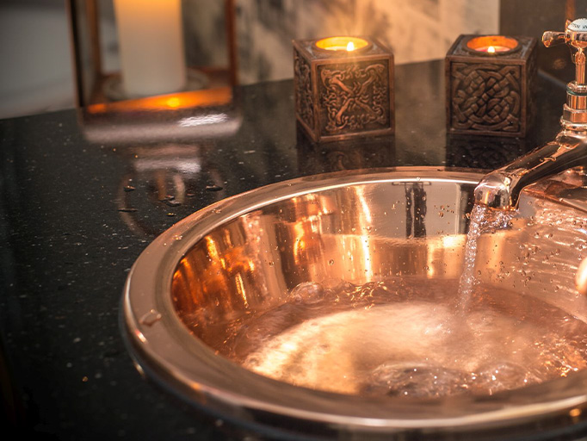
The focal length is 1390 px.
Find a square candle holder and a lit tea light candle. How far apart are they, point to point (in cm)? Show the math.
Square candle holder: pixel (343, 88), depth: about 97.7 cm
Lit tea light candle: pixel (342, 43), depth: about 101.9 cm
Difference in the image plane: about 3.7 cm
Depth difference = 101.9 - 97.7 = 4.2 cm
Total distance = sqrt(difference in the image plane^2 + depth difference^2) = sqrt(3.7^2 + 4.2^2) = 5.6 cm
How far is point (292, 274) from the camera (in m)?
0.90
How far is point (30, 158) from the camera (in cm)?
95.4
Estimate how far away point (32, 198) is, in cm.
89.0
